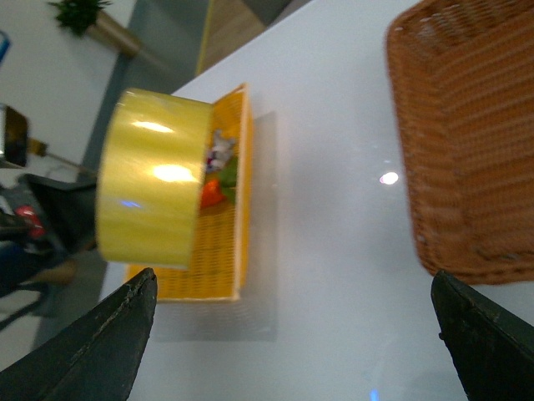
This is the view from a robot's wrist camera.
Prompt: Under 40 mm from my fingertips to the tape at (151, 192)? Reply YES or NO.
Response: NO

Prompt: Is the basket at (466, 142) leftward or rightward of the gripper?
Response: Right

Prompt: After a 130 mm push forward along its pointing axis, is the end effector still shy of the basket at (466, 142)? Reply YES or NO.
Response: YES

